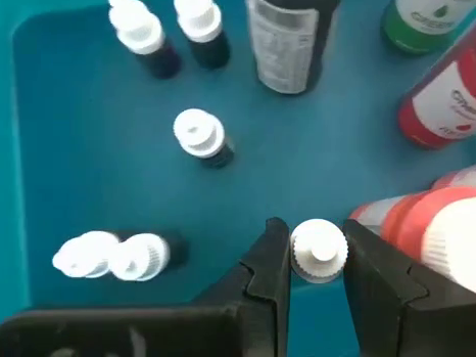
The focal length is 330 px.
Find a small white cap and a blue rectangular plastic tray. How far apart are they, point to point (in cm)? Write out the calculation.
Small white cap: pixel (140, 256), depth ≈ 11.7 cm
Blue rectangular plastic tray: pixel (76, 167), depth ≈ 16.5 cm
Difference in the image plane ≈ 6.2 cm
Depth difference = 16.5 − 11.7 = 4.8 cm
Distance = √(difference in the image plane² + depth difference²) = √(6.2² + 4.8²) = 7.8 cm
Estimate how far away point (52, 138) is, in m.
0.166
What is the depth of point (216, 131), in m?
0.129
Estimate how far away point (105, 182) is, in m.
0.164
